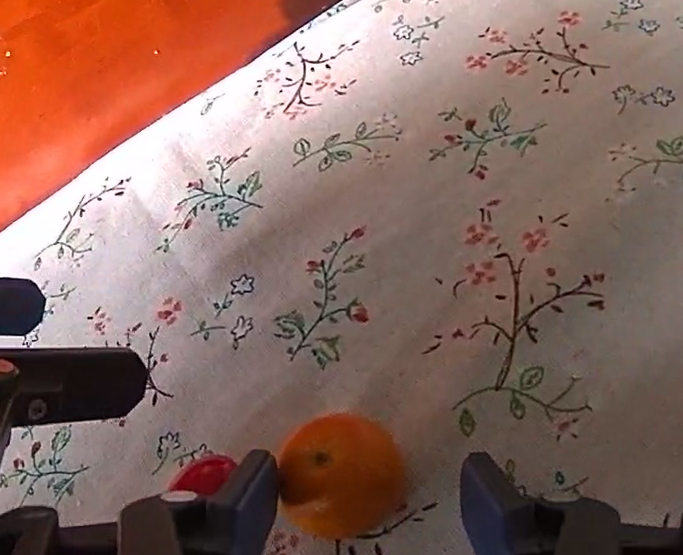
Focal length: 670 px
Say how far the spot at 335,236 is from the spot at 520,115.
[1] 1.4 cm
[2] 4.6 cm
[3] 2.5 cm
[4] 8.5 cm
Answer: 4
Depth of the spot at 93,470 from the viewer?
[1] 42.6 cm
[2] 168.8 cm
[3] 84.8 cm
[4] 21.4 cm
Answer: 4
The spot at 106,351 is how far from the camera?
[1] 45.6 cm
[2] 32.5 cm
[3] 23.1 cm
[4] 16.5 cm
Answer: 4
How far back from the lens is the spot at 520,115?
[1] 50.2 cm
[2] 102.3 cm
[3] 24.7 cm
[4] 208.2 cm
Answer: 3
